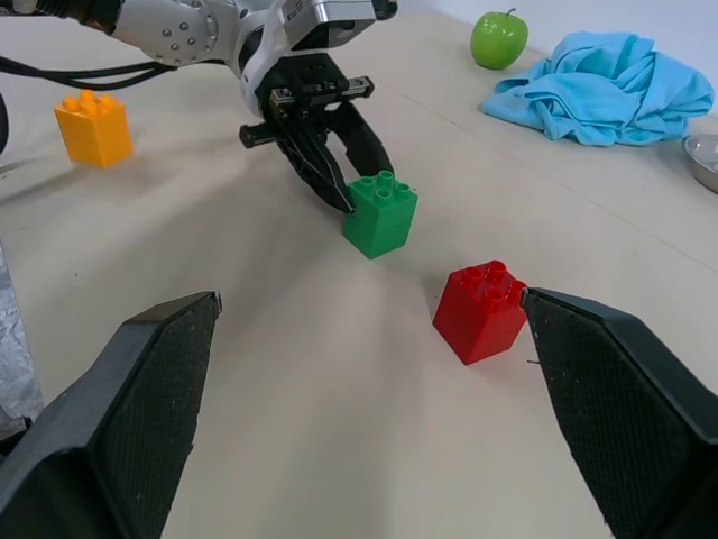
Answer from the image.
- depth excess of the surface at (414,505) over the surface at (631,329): 95 millimetres.
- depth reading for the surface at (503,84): 555 millimetres.
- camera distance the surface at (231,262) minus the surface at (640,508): 193 millimetres.
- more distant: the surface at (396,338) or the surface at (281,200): The surface at (281,200).
